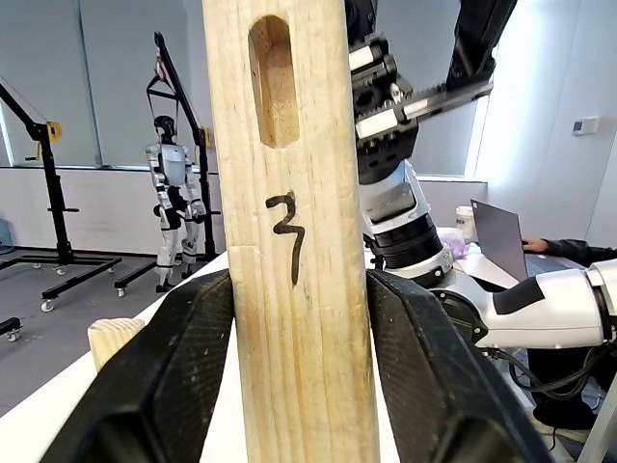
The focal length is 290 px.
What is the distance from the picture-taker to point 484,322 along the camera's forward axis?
0.297 metres

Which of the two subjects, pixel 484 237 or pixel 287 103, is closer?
pixel 287 103

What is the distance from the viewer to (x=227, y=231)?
90mm

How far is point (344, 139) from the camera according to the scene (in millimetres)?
81

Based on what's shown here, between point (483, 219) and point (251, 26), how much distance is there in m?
1.082

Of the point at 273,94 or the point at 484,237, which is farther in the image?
the point at 484,237

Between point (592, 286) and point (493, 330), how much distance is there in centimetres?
9.5

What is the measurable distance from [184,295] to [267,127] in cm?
5.3

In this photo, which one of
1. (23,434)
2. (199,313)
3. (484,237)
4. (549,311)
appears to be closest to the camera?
(199,313)

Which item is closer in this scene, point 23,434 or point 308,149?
point 308,149

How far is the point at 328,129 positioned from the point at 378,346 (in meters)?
0.064

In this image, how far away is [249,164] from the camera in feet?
0.276

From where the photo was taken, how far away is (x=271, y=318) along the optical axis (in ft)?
0.286

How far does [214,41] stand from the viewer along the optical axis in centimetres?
8.2

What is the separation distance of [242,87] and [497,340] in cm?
33.1

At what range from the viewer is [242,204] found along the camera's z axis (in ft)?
0.283

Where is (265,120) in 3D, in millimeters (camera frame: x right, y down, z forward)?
(-13, -39, 86)

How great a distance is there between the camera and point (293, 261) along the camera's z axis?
0.084 meters

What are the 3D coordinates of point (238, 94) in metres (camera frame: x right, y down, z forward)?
(-0.020, -0.044, 0.082)

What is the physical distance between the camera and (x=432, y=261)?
0.986 feet

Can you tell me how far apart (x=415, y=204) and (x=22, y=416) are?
0.601 m

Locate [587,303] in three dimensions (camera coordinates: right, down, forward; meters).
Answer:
(0.257, 0.047, 0.268)

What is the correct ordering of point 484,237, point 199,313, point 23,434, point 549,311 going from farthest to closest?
point 484,237
point 23,434
point 549,311
point 199,313
